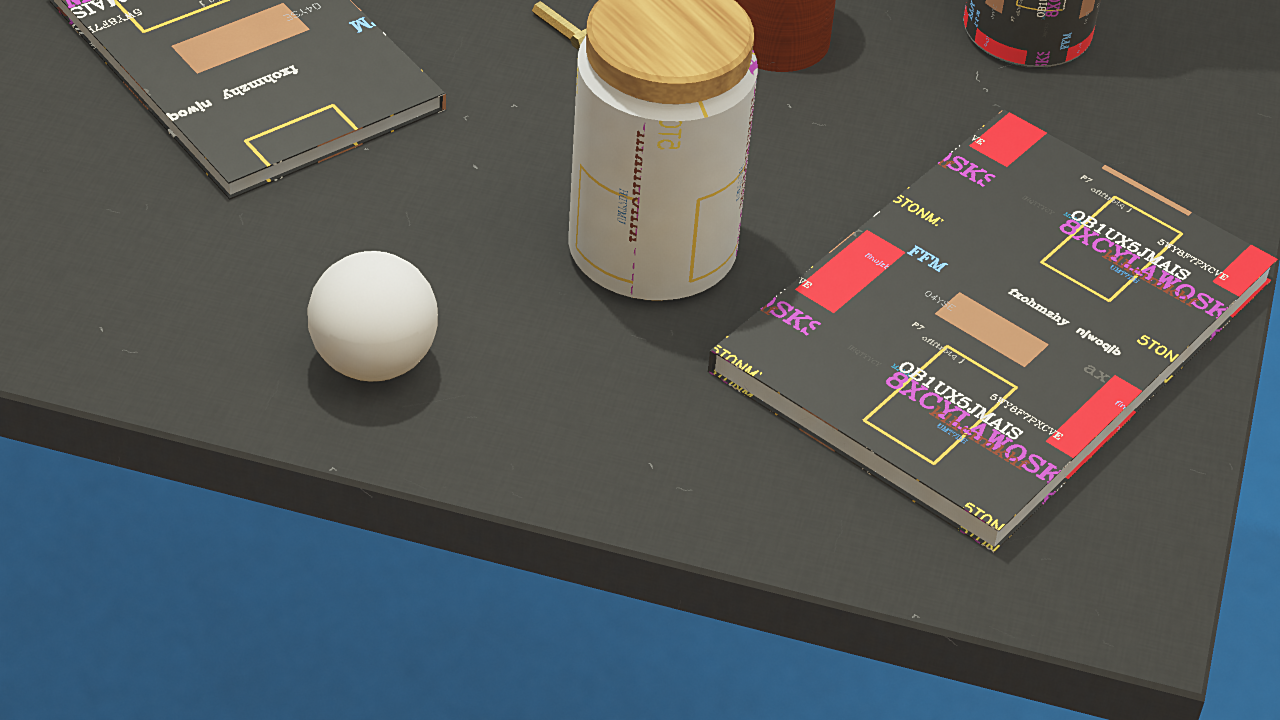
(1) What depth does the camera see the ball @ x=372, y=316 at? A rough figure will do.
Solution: Roughly 1.2 meters from the viewpoint.
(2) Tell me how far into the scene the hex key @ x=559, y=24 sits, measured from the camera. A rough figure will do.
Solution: It's about 1.4 meters away.
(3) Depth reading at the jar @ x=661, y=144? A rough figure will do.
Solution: 1.2 meters from the camera.
